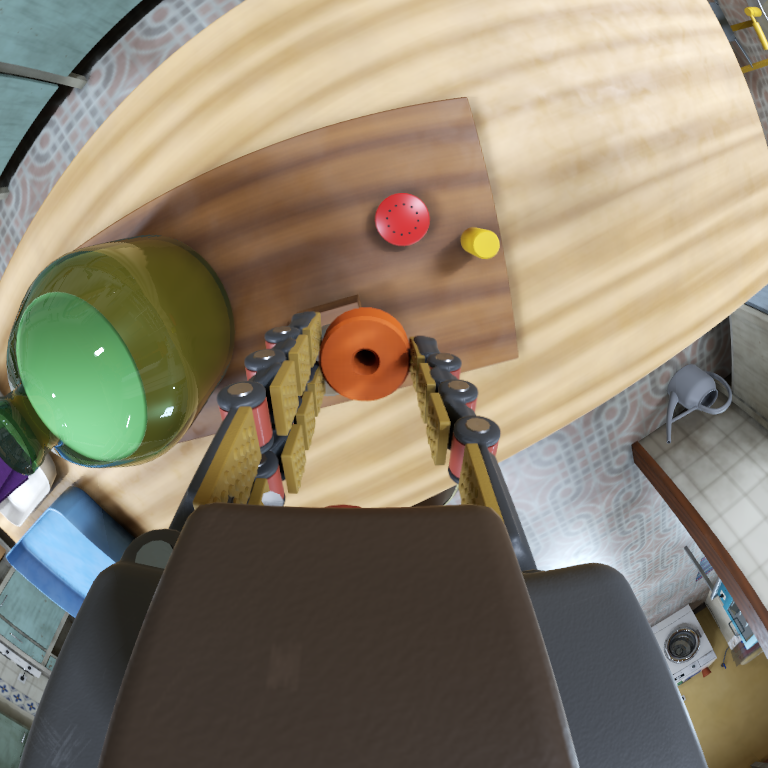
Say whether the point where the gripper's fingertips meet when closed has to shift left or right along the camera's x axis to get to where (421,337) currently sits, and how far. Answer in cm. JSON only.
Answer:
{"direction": "right", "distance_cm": 2.7}

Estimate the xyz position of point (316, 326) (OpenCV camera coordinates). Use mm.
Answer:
(-30, -26, 164)

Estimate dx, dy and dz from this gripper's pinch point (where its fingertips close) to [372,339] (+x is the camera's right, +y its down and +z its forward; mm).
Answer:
(3, -15, 3)

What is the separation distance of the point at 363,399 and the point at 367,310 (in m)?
0.044

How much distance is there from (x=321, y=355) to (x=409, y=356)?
4.2 cm

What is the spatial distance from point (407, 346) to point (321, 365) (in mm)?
42

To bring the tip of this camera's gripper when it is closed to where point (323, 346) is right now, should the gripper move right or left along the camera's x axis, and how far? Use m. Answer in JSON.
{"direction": "left", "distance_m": 0.020}

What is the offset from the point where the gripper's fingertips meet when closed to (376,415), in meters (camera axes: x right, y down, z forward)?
(0.000, 0.040, 0.233)

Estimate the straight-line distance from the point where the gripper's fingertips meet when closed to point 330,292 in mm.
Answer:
181

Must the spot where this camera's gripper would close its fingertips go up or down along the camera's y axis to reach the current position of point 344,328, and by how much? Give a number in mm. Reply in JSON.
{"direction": "up", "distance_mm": 19}

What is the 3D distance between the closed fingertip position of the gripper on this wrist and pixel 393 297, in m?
0.179

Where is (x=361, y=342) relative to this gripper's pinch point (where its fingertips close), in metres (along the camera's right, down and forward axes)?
(-0.002, -0.013, 0.004)

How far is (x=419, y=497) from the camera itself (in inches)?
18.15

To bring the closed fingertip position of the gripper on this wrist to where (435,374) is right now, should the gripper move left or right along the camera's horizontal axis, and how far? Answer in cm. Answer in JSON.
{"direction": "right", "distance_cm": 2.9}

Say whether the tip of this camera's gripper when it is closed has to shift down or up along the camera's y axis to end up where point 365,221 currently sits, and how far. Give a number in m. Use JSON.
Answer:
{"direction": "up", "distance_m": 0.134}

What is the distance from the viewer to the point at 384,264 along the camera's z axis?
0.318 m

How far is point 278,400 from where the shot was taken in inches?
4.29

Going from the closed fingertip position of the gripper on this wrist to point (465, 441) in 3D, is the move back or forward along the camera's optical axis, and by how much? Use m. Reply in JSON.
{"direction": "back", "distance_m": 0.062}

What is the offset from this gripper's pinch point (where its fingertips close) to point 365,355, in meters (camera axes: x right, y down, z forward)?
(-0.001, -0.009, 0.030)

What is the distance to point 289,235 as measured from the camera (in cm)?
30.2
